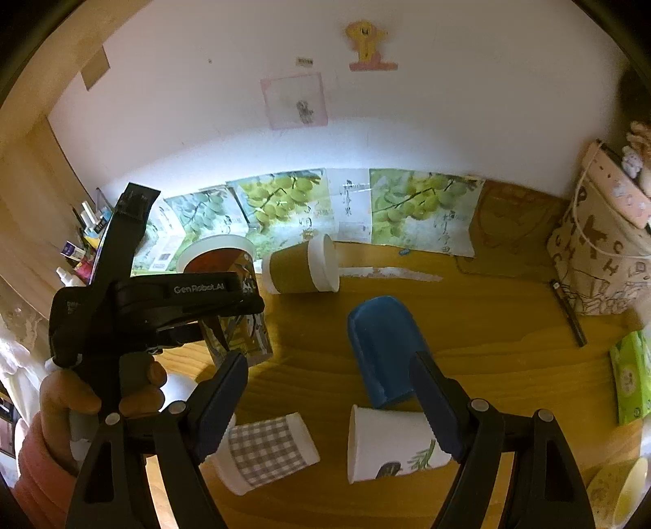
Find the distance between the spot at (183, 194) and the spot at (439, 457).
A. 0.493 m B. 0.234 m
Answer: A. 0.493 m
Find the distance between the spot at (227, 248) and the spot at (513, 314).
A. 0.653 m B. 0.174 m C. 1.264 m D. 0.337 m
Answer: D. 0.337 m
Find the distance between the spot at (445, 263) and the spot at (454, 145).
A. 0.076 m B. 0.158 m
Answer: B. 0.158 m
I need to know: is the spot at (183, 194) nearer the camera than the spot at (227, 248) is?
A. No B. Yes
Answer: A. No
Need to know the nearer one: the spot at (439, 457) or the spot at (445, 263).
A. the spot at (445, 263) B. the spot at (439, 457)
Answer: B. the spot at (439, 457)
